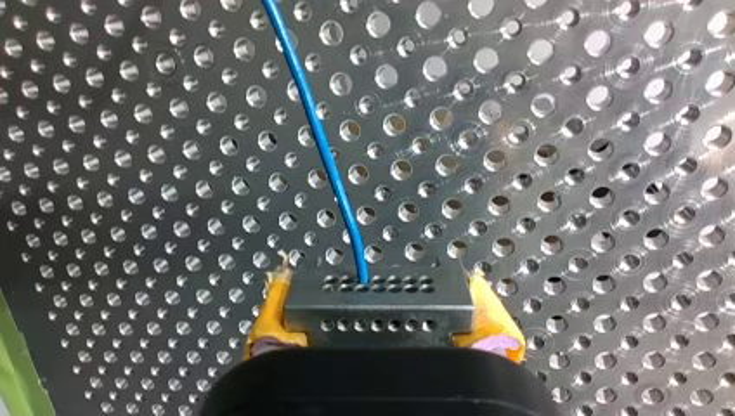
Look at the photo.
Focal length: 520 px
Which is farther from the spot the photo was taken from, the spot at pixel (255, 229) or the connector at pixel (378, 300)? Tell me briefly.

The spot at pixel (255, 229) is further.

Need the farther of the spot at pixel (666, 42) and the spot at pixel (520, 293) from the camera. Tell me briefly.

The spot at pixel (520, 293).

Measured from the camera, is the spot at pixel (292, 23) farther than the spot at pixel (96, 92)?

no

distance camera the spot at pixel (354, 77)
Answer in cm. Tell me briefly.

Approximately 21.8 cm.

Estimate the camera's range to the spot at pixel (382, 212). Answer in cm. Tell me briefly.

Depth: 23.9 cm.

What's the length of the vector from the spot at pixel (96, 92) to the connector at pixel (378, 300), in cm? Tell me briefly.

About 20.6 cm, straight-line.

